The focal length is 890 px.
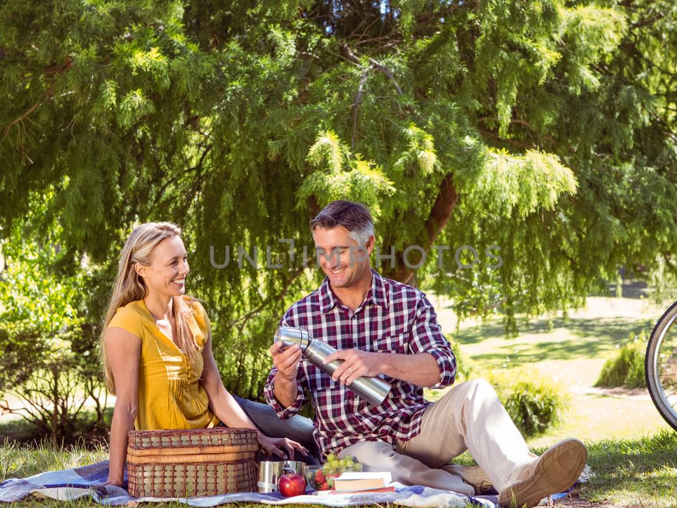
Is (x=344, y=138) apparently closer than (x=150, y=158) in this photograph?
Yes

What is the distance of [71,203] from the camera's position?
4.84 m

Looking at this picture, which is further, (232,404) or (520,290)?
(520,290)

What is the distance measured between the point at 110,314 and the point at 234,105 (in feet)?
5.99

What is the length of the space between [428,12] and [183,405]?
10.5ft

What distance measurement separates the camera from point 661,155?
6568 millimetres

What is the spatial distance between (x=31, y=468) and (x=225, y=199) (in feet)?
6.42

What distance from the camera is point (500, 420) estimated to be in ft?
9.28

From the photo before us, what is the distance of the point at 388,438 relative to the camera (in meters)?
3.10

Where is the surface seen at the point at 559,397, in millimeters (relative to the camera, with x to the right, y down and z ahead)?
(2276, 1476, 9078)

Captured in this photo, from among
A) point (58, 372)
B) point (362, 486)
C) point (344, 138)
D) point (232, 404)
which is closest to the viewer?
point (362, 486)

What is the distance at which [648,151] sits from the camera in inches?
264

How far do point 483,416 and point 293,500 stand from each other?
0.66m

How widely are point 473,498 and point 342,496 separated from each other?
406mm

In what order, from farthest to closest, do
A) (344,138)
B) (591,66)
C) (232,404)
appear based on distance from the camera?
(591,66), (344,138), (232,404)

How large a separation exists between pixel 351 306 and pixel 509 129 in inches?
139

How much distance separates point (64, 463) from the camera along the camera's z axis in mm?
3913

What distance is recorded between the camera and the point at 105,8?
4573mm

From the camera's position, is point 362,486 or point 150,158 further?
point 150,158

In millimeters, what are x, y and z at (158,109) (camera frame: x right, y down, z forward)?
(-1038, -830, 5121)

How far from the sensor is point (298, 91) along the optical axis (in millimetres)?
4970

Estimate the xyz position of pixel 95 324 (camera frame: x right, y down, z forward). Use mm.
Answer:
(-2072, 602, 7581)

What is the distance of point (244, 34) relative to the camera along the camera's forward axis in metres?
5.50
